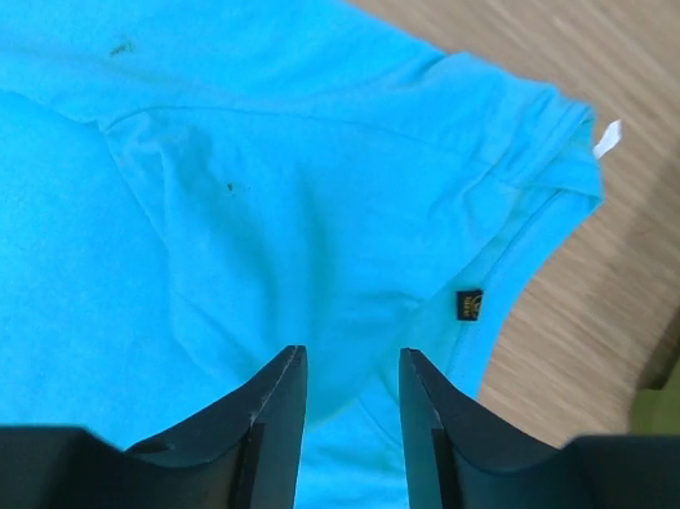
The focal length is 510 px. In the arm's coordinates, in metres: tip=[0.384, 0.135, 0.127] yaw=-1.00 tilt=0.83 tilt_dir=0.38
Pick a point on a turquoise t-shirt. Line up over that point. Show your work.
Turquoise t-shirt: pixel (200, 182)
Where the gripper would land: (309, 321)
Error right in the picture ≈ -0.051 m
Error up in the picture ≈ 0.065 m
Picture right, in the arm's axes = (cos(yaw), sin(yaw)) = (cos(-1.00), sin(-1.00)) = (0.540, -0.841)
Picture up, in the arm's axes = (-sin(yaw), cos(yaw)) = (0.841, 0.540)
Move = error right * picture right + error up * picture up = -0.051 * (0.540, -0.841) + 0.065 * (0.841, 0.540) = (0.027, 0.078) m
Target = tip + move = (0.384, 0.135) + (0.027, 0.078) = (0.411, 0.213) m
Distance to move = sqrt(0.027^2 + 0.078^2) = 0.083 m
Lined up to begin with (within 0.02 m)? 0.083 >= 0.02, so no
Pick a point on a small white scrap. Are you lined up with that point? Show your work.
Small white scrap: pixel (610, 138)
Where the gripper would land: (309, 321)
Error right in the picture ≈ 0.175 m
Error up in the picture ≈ 0.104 m
Picture right, in the arm's axes = (cos(yaw), sin(yaw)) = (cos(-1.00), sin(-1.00)) = (0.540, -0.841)
Picture up, in the arm's axes = (-sin(yaw), cos(yaw)) = (0.841, 0.540)
Move = error right * picture right + error up * picture up = 0.175 * (0.540, -0.841) + 0.104 * (0.841, 0.540) = (0.182, -0.091) m
Target = tip + move = (0.384, 0.135) + (0.182, -0.091) = (0.566, 0.044) m
Distance to move = sqrt(0.182^2 + (-0.091)^2) = 0.203 m
Lined up (within 0.02 m)? 0.203 >= 0.02, so no
